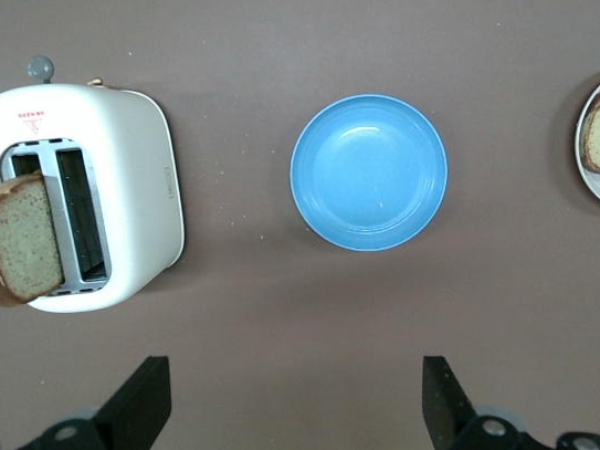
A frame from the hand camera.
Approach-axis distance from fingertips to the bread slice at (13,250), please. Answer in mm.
around 196 mm
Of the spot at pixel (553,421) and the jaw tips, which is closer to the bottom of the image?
the spot at pixel (553,421)
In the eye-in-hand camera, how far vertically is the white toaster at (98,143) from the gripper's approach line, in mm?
up 97 mm
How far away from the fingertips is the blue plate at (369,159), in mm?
around 414 mm
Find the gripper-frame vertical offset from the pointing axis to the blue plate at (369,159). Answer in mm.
up 83 mm
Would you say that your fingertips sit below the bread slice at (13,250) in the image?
yes
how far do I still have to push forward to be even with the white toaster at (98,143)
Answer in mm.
around 239 mm
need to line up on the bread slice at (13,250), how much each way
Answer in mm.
left 254 mm / up 4 mm
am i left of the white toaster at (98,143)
no
